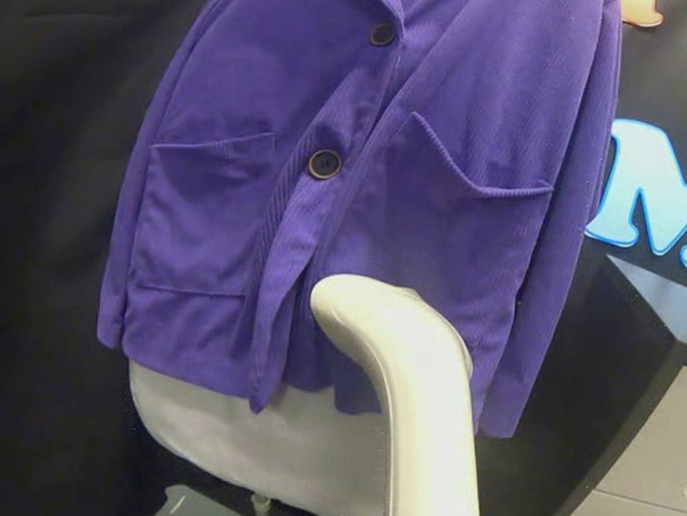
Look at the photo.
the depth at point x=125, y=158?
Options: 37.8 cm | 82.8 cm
82.8 cm
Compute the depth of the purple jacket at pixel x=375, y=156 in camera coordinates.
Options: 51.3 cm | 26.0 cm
26.0 cm
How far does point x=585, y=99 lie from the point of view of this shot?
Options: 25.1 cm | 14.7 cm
25.1 cm
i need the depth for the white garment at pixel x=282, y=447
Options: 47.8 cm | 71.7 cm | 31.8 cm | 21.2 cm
31.8 cm
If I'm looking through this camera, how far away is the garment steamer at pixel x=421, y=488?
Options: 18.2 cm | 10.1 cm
10.1 cm
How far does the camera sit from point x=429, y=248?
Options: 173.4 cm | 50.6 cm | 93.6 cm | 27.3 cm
27.3 cm
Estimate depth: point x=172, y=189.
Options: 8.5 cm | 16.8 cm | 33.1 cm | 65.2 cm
33.1 cm
